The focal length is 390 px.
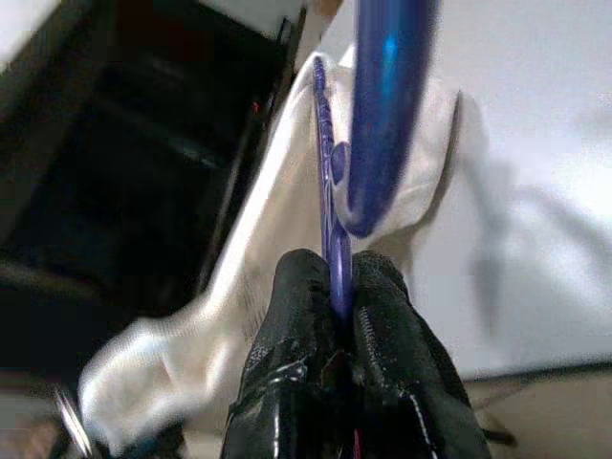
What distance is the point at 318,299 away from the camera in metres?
0.07

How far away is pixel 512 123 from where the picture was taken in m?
0.20

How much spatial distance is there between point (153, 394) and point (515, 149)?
0.21m

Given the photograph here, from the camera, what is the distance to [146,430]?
0.18 m

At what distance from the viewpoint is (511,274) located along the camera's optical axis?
169mm

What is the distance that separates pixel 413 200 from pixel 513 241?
7.1 cm

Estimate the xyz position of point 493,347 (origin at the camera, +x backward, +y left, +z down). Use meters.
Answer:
(-0.164, -0.082, 0.051)

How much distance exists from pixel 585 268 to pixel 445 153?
115mm

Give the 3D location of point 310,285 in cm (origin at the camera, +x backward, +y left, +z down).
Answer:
(-7.5, -0.2, 1.1)

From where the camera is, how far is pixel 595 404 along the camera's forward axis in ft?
0.40

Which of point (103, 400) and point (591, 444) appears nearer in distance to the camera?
point (591, 444)

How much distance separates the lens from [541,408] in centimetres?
13.6

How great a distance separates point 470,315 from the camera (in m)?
0.18

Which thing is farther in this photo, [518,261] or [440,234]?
[440,234]

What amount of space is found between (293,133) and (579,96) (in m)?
0.13

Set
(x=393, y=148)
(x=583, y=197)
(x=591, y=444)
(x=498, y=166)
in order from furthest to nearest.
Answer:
(x=498, y=166), (x=583, y=197), (x=591, y=444), (x=393, y=148)

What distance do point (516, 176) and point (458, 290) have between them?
62mm

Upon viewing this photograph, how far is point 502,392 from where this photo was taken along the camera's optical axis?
154 millimetres

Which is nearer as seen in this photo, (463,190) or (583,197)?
(583,197)

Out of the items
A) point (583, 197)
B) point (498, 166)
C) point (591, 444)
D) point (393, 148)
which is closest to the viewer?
point (393, 148)

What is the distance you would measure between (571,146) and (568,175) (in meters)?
0.01

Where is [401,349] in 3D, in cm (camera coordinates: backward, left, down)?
(-6.1, -1.6, 1.9)

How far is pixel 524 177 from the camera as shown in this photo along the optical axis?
18.0 centimetres
